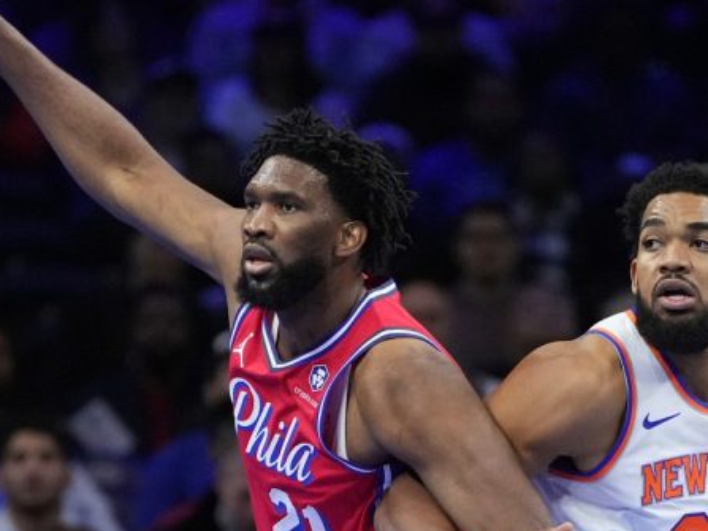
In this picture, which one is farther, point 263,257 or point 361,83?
point 361,83

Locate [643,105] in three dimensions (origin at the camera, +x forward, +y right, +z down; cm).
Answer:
(1874, 135, -75)

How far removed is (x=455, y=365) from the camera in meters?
8.65

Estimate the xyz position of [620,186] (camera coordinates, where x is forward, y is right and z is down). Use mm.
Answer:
(17538, 1163, -346)

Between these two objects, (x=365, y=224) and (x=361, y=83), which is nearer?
(x=365, y=224)

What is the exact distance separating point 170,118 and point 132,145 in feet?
28.3

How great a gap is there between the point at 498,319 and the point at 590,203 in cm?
101

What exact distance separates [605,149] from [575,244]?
1.19 metres

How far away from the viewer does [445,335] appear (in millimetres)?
16184

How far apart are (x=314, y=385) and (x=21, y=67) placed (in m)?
1.56

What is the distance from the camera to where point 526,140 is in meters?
18.1

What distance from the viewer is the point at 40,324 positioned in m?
17.3

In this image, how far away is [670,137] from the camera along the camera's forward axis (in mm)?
18647

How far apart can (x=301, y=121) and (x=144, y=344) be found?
24.9 ft

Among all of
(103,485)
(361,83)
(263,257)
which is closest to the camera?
(263,257)

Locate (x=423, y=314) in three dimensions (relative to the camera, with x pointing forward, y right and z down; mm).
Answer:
(15527, 270, 190)

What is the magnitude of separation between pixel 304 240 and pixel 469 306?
26.9ft

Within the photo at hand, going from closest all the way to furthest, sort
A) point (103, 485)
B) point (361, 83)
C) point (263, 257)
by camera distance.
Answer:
point (263, 257), point (103, 485), point (361, 83)

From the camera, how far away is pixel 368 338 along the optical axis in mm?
8721

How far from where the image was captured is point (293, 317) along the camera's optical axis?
8869mm

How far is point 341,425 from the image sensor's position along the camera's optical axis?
865 centimetres

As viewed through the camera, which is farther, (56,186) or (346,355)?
(56,186)

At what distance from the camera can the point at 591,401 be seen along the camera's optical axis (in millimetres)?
8746
